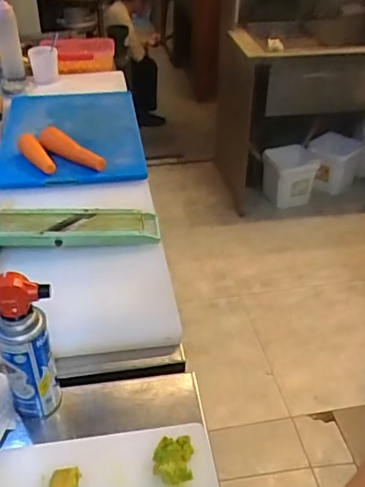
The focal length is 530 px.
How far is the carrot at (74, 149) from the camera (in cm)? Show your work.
Endpoints: (41, 131), (102, 171)
Real span ≈ 16.9 cm
Span in pixels = √((102 - 41)² + (171 - 131)²) = 73 px
Distance from the camera = focal length · real span / span in pixels = 530 · 16.9 / 73 = 122.7 cm
